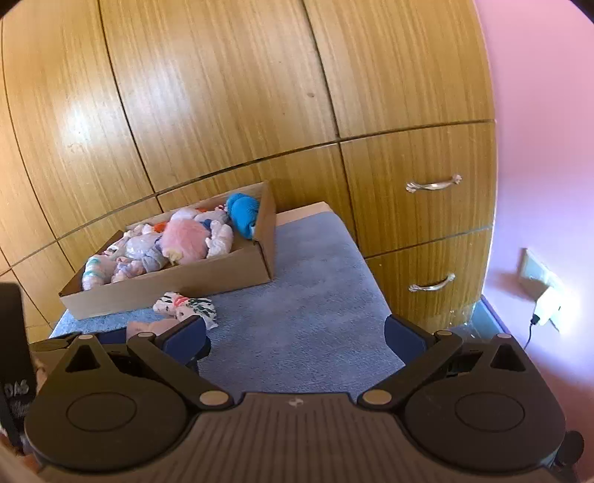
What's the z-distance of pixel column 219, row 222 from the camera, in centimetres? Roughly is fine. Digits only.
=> 36
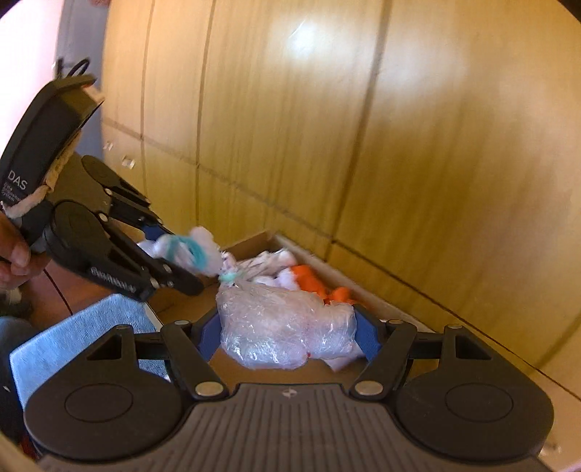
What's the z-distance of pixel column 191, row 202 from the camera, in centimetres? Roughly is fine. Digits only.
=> 51
